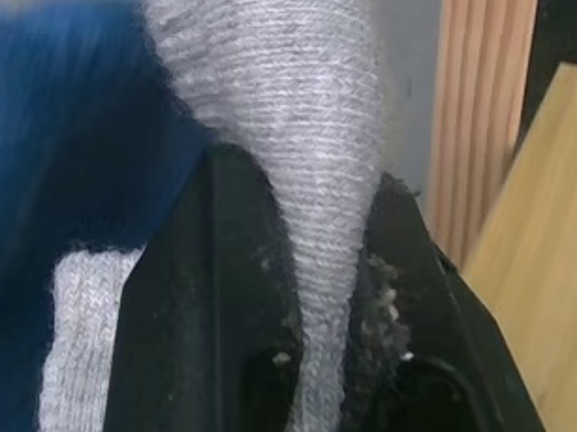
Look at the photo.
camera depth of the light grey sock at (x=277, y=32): 7.5 cm
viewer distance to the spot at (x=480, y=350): 6.8 cm
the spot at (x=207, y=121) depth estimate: 8.1 cm
